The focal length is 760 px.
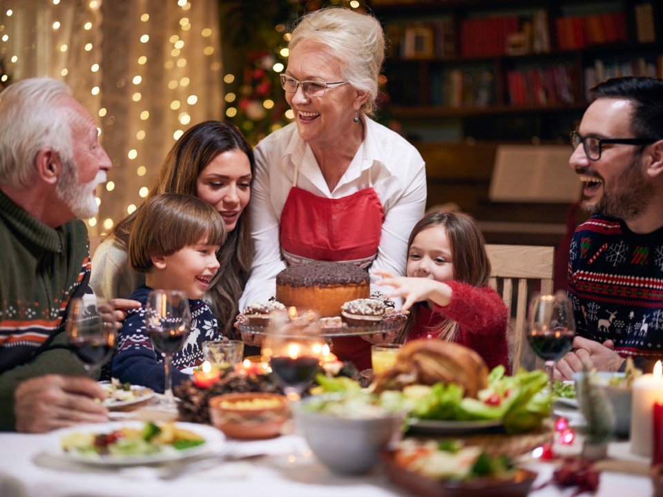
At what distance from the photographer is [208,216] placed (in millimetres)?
2385

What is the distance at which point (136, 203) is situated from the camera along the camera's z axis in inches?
181

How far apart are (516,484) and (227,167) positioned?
1.82 metres

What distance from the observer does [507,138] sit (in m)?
6.54

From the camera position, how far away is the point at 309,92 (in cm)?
271

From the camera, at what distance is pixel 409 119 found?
6.95m

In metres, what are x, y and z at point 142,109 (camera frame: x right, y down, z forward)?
(-1.17, -0.86, 4.73)

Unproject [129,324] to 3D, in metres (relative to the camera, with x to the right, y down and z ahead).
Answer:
(-0.55, 0.21, 2.07)

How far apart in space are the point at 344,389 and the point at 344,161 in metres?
1.63

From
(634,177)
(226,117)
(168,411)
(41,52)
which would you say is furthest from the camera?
(226,117)

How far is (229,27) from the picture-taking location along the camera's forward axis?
5.45 m

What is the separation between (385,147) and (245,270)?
0.71 metres

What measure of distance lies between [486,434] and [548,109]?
5357 millimetres

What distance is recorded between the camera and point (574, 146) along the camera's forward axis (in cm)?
245

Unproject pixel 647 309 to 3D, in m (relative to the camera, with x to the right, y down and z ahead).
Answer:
(0.93, 0.18, 2.24)

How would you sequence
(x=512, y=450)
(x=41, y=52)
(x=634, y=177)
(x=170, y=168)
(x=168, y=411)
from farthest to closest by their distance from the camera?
(x=41, y=52)
(x=170, y=168)
(x=634, y=177)
(x=168, y=411)
(x=512, y=450)

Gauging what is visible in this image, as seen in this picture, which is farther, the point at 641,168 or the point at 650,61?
the point at 650,61

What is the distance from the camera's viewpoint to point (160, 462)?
4.08 feet

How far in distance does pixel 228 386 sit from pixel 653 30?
5375 mm

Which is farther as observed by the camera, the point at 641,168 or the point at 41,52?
the point at 41,52

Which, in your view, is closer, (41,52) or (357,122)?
(357,122)

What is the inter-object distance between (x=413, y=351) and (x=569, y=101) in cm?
531

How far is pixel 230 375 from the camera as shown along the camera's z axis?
1.60 meters
